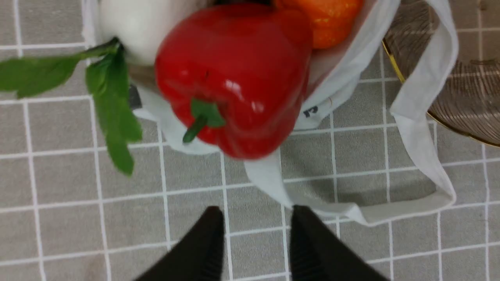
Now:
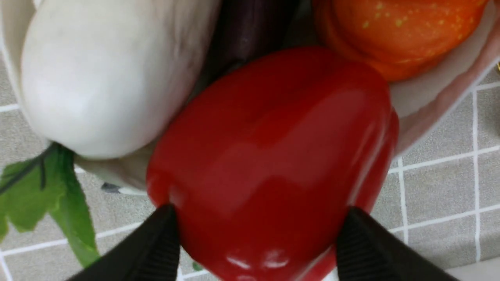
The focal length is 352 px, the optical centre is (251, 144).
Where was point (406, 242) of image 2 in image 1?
[335, 188]
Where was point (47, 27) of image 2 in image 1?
out of view
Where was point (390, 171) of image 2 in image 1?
[324, 130]
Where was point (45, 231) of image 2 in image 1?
[69, 140]
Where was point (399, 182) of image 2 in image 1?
[330, 140]
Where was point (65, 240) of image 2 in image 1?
[83, 149]
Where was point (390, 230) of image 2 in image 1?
[322, 176]
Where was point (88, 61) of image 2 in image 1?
out of view
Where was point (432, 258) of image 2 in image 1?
[354, 203]
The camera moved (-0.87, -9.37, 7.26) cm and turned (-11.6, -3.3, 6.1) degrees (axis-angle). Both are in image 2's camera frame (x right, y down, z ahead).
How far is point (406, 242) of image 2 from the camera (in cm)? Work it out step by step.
In image 1: (335, 188)
Lens distortion: small
Corrected for the turn = (335, 188) rotated by (11.6, 3.3, -6.1) degrees = (357, 106)
Parallax in y = 106 - 242 = -136 px
Pixels from centre = 106 - 144 = -38 px
Depth = (focal length * move down - pixels from centre * move ahead) / parallax = (352 * (-9.37) - (-38) * 7.26) / (-136) = (-3298.24 - (-275.88)) / (-136) = -3022.36 / (-136) = 22.2 cm
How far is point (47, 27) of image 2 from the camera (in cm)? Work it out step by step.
In image 1: out of view, so can't triangulate
Estimated depth ≈ 10.1 cm
